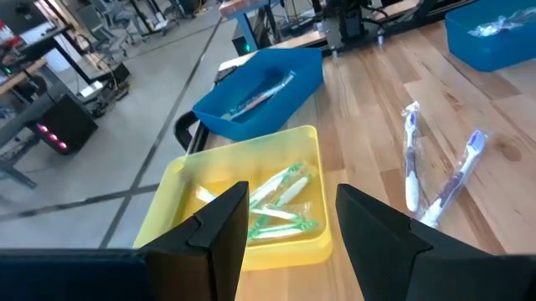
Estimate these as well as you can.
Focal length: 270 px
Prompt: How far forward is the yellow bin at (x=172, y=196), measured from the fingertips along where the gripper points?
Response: approximately 0.30 m

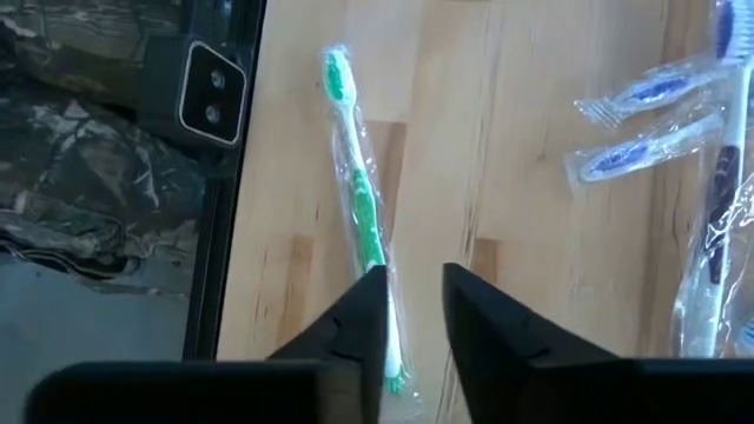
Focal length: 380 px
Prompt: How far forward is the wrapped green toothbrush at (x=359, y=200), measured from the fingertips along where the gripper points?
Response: approximately 0.09 m

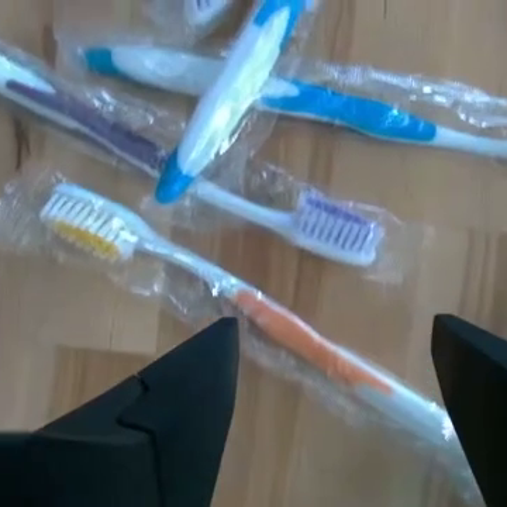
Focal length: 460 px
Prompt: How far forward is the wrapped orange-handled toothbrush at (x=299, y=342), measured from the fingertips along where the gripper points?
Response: approximately 0.03 m

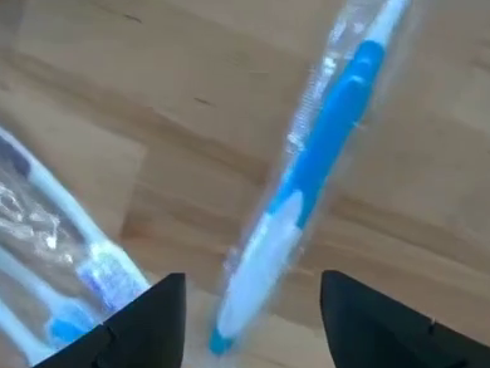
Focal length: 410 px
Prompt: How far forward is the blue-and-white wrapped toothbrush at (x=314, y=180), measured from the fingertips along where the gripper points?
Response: approximately 0.03 m

